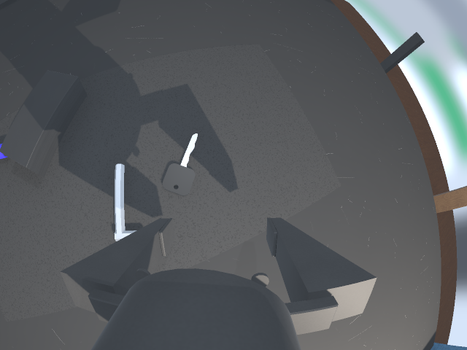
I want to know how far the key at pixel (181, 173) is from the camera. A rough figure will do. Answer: 17 cm
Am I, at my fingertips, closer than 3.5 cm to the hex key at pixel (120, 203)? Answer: no
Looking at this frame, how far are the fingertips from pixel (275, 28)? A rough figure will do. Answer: 32 cm
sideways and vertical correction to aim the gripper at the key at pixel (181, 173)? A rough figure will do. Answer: left 3 cm, then up 3 cm
